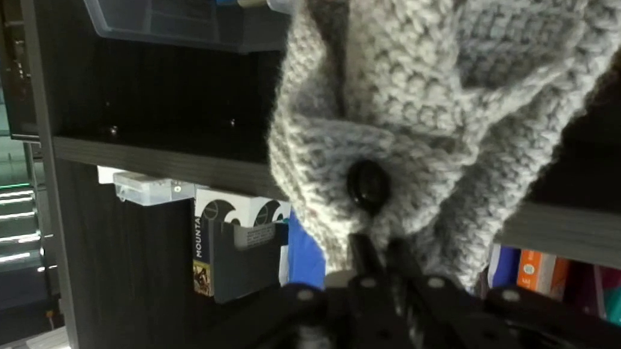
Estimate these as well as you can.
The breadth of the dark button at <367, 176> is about 0.017 m.
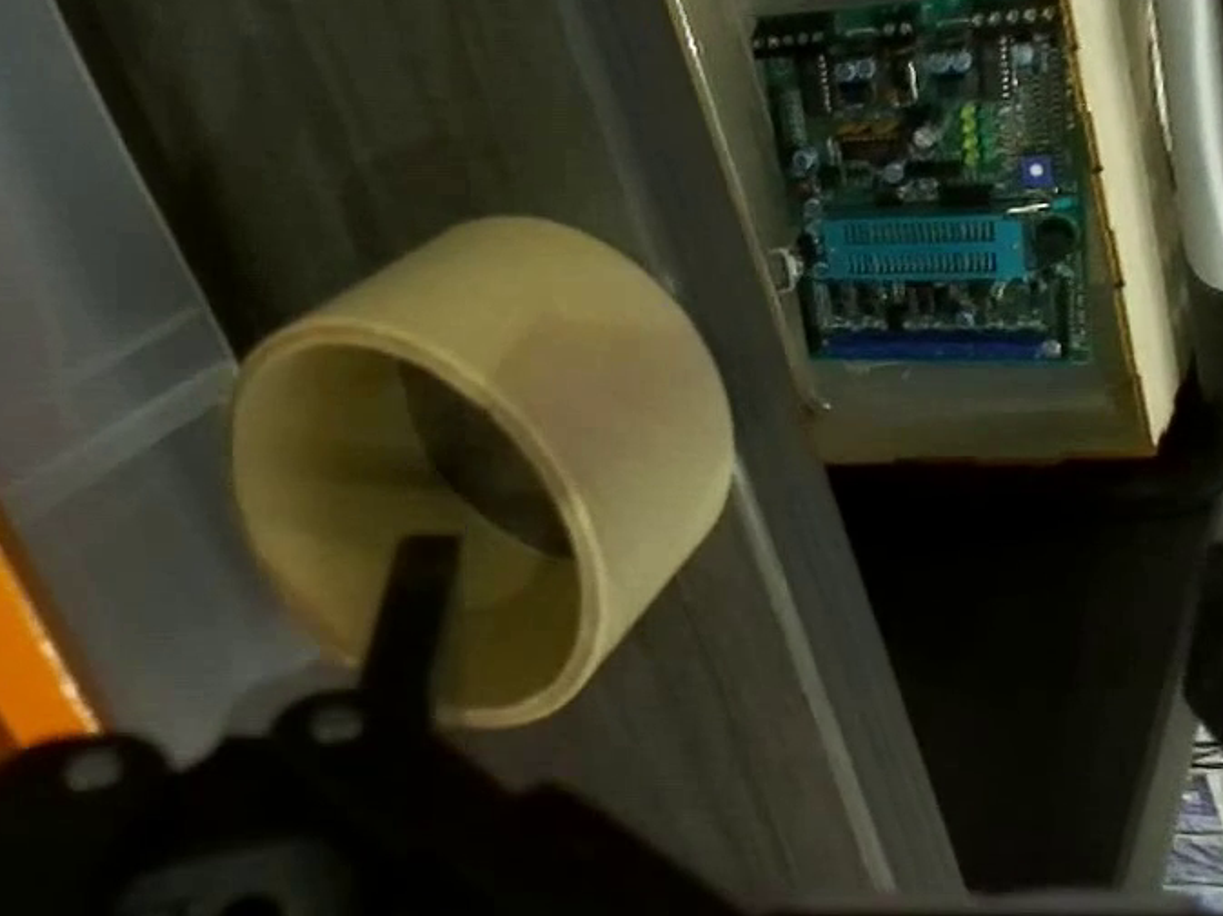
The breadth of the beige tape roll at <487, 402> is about 0.059 m.
